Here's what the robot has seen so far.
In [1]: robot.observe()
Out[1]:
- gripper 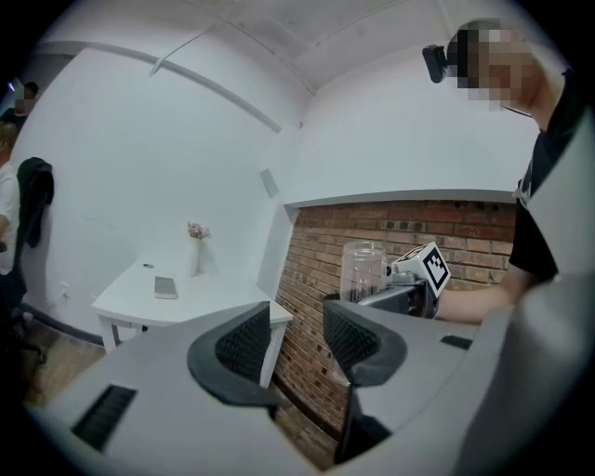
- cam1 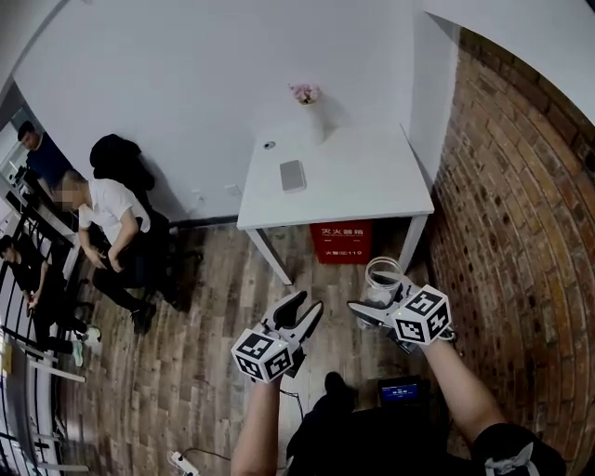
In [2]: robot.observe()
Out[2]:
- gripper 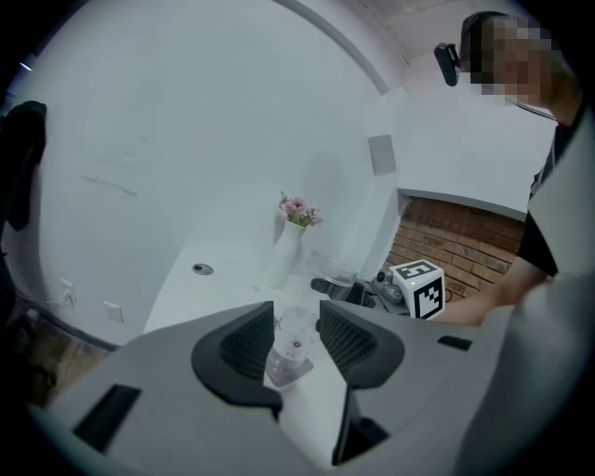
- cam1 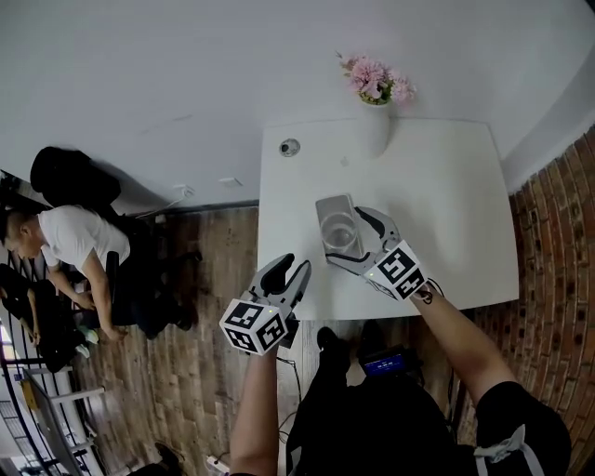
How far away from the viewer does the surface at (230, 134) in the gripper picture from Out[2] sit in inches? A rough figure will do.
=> Approximately 15 inches
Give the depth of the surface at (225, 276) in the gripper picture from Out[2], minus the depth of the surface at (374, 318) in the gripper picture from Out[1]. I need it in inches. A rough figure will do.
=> 13 inches
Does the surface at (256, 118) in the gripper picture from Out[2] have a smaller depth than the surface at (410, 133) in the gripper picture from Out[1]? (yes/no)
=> Yes
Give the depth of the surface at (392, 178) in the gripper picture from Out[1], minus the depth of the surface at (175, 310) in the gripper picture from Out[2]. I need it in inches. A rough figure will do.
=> 13 inches
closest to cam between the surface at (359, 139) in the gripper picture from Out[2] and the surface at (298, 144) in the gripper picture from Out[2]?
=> The surface at (298, 144) in the gripper picture from Out[2]
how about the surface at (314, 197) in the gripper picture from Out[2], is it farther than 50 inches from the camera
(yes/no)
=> No
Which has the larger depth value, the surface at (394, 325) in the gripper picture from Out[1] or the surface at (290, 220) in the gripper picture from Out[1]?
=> The surface at (290, 220) in the gripper picture from Out[1]
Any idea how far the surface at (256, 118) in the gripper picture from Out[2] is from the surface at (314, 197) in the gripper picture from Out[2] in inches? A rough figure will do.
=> Approximately 15 inches
